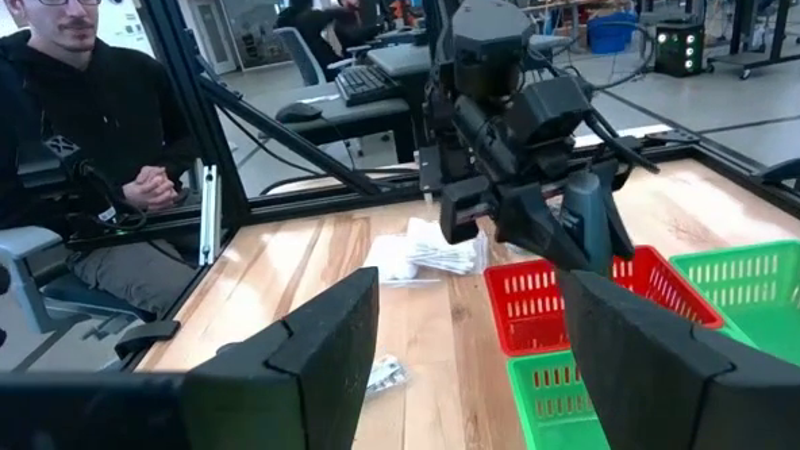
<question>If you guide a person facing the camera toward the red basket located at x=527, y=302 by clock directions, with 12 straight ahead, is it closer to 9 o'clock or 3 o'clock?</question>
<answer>9 o'clock</answer>
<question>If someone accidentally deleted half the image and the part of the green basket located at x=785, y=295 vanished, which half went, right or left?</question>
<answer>right</answer>
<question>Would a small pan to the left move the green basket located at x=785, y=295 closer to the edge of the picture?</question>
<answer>yes</answer>
